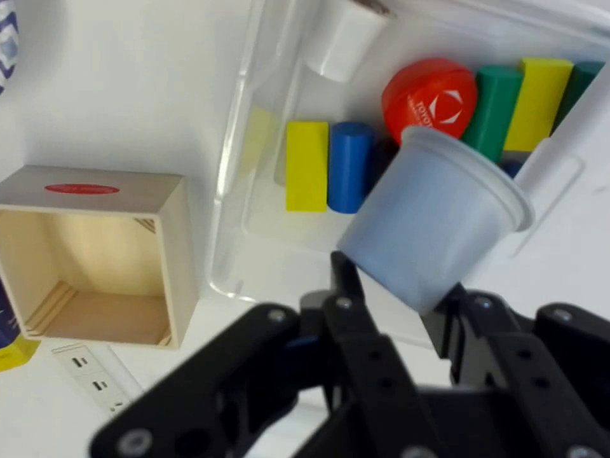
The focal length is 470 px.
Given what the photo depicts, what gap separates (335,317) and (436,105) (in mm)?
202

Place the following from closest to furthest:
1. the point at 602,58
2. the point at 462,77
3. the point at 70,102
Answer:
the point at 462,77, the point at 602,58, the point at 70,102

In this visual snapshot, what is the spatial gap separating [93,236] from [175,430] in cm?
36.2

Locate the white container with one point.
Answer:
[435, 217]

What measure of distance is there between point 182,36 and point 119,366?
0.35 m

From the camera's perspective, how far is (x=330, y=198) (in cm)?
33.9

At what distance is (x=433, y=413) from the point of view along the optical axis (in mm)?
89

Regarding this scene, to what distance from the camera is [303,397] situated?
508 millimetres

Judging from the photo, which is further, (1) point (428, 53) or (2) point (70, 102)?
(2) point (70, 102)

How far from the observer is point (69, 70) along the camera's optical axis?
0.33m

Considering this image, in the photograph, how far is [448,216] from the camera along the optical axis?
0.14m

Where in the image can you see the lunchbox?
(286, 254)

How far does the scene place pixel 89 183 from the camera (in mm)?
356

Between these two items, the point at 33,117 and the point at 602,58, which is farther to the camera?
the point at 33,117

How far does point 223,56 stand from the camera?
32.3 cm

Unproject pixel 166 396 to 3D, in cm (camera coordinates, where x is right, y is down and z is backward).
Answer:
(-2.7, 3.3, -9.1)

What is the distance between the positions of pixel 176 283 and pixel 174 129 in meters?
0.12

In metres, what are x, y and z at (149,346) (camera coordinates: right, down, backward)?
(-0.129, 0.098, -0.384)

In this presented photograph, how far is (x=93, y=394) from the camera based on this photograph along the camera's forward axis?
52.6 cm
